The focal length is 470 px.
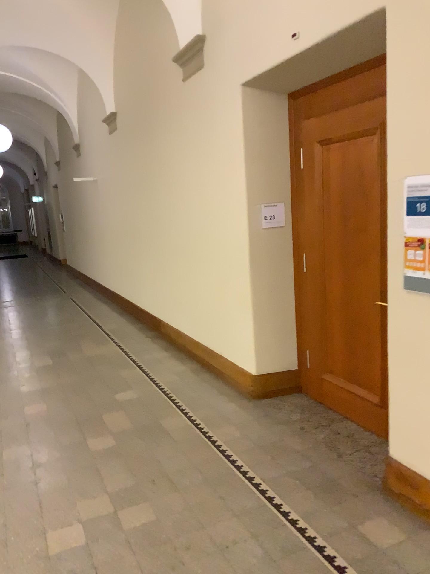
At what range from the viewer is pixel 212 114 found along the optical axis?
434 cm

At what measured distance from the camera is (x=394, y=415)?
2691 mm

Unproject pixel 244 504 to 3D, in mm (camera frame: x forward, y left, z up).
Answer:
(2783, -176, -1311)

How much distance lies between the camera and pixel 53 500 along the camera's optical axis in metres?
2.94

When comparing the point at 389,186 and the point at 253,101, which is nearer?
the point at 389,186

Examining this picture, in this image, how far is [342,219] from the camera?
356 centimetres

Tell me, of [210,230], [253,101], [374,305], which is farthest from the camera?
[210,230]

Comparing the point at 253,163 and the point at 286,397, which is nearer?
the point at 253,163

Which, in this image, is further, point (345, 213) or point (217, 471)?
point (345, 213)

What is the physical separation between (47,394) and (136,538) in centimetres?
238

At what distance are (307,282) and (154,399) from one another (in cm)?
175

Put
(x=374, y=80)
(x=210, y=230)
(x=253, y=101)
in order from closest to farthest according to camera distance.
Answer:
(x=374, y=80) < (x=253, y=101) < (x=210, y=230)

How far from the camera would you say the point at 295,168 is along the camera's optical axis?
4039mm

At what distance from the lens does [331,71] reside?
3.36 metres

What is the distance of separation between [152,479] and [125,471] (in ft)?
0.77

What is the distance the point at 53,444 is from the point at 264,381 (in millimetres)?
1836

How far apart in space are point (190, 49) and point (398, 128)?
2901mm

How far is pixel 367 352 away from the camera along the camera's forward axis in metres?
3.47

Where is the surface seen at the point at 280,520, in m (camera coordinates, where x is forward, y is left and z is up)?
(2.62, -0.36, -1.32)

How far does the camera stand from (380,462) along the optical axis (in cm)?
312

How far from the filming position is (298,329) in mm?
4297

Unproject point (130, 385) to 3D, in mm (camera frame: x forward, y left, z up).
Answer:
(4715, 836, -1042)

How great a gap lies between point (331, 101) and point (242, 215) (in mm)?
1139
